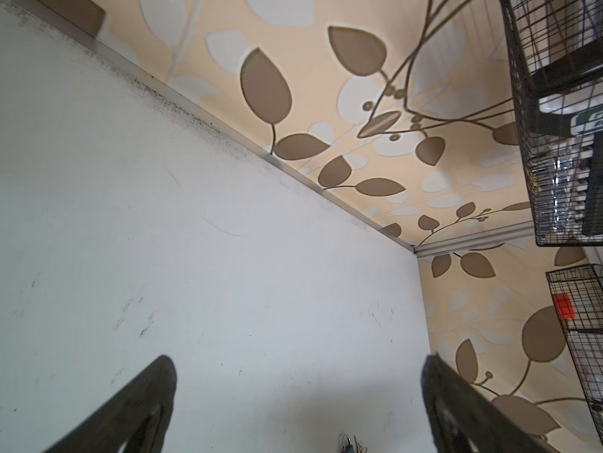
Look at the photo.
1. From the camera's viewpoint, is the spot at (x=540, y=305) closer in than the spot at (x=329, y=251)? Return a boolean.
False
2. From the camera's viewpoint, is the spot at (x=340, y=218) closer in than the spot at (x=199, y=158)? Return a boolean.
False
3. From the camera's viewpoint, is the spot at (x=360, y=143) closer in than the spot at (x=348, y=276)? Return a boolean.
True
4. What depth would a depth sensor at the camera report for the spot at (x=113, y=341)? I need it in cm. Just the number.
24.0
5. Distance from the spot at (x=113, y=341) to the spot at (x=348, y=276)? I need it in cm. Just the number.
41.6
6. In the actual world, the spot at (x=329, y=251) is how far from the spot at (x=540, y=305)? I need it in cm. Just the number.
61.9
